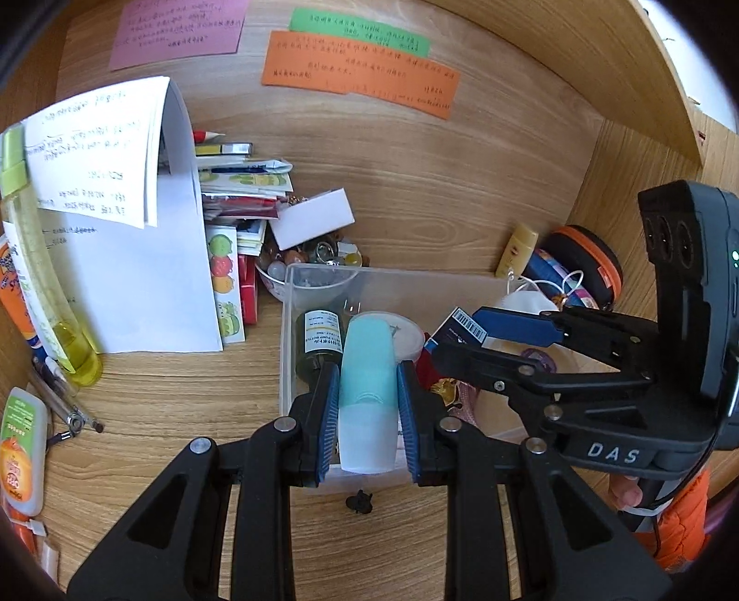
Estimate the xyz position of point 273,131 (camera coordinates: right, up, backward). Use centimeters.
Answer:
(-9.6, 16.7, -23.6)

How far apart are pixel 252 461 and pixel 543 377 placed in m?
0.104

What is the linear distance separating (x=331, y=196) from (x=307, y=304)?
97 mm

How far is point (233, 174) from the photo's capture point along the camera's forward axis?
0.180 metres

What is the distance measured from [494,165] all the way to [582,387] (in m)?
0.340

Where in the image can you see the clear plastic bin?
[296,296]

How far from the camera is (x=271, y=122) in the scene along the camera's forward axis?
230 millimetres

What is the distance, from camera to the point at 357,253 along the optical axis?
0.283 meters

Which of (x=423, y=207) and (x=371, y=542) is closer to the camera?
(x=371, y=542)

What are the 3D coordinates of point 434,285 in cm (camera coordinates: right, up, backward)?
(6.0, 1.1, -25.8)

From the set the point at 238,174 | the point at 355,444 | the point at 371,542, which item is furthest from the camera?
the point at 238,174

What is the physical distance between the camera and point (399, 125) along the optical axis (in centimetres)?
26.9

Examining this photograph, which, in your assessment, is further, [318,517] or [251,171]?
[251,171]

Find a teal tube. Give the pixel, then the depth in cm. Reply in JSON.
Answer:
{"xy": [367, 384], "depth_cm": 10.9}

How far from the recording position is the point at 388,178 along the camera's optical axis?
0.307 m

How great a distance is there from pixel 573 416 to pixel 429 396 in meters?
0.051

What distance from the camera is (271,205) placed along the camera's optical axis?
0.589 ft

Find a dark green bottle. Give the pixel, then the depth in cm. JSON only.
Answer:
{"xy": [318, 345], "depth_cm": 20.1}

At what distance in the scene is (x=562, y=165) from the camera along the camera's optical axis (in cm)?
35.2

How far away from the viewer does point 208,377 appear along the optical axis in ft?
0.661
